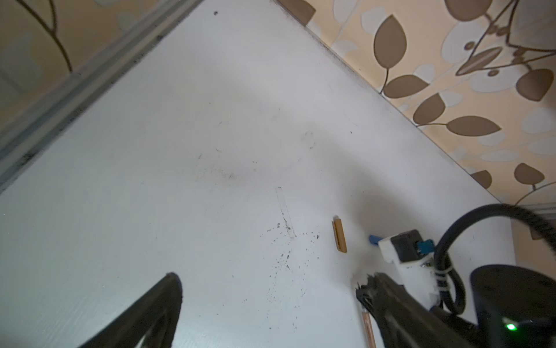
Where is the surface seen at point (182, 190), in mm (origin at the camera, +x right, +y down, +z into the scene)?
(-138, 24, 281)

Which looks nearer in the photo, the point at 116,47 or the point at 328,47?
the point at 116,47

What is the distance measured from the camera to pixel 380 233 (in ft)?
1.364

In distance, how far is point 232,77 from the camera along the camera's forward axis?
0.362 meters

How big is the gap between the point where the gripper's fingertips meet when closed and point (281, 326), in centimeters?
25.5

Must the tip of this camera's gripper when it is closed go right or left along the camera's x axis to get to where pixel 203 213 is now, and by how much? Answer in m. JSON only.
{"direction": "left", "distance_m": 0.108}

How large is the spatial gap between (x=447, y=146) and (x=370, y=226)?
0.452 m

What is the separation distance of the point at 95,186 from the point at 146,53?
8.13 inches

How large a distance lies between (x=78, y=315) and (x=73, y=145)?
18.4 cm

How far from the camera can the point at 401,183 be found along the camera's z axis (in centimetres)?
48.5

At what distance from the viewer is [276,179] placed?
347 millimetres

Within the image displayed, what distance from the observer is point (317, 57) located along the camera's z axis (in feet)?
1.561

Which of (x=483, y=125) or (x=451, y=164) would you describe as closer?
(x=483, y=125)

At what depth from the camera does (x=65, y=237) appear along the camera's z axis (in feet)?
0.724

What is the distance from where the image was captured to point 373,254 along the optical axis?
394 millimetres

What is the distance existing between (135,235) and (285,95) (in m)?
0.338

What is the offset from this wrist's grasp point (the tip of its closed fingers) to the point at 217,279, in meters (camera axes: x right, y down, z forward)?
(-0.083, 0.089, 0.177)

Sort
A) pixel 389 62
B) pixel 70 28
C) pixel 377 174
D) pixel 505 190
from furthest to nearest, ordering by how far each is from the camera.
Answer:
pixel 505 190 > pixel 389 62 > pixel 377 174 > pixel 70 28

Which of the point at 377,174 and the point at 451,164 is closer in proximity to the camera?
the point at 377,174

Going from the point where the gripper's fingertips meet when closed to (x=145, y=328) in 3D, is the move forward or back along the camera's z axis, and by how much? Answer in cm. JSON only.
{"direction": "back", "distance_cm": 2.4}

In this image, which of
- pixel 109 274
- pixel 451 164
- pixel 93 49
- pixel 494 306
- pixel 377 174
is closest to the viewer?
pixel 494 306

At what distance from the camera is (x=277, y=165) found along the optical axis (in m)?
0.355

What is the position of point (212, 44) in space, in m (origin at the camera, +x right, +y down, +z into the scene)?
(-0.121, -0.225, 0.363)

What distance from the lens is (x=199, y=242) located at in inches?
10.75

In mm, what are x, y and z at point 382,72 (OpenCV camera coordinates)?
(286, -257, 526)

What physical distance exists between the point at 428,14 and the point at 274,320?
616 millimetres

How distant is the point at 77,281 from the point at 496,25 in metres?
0.775
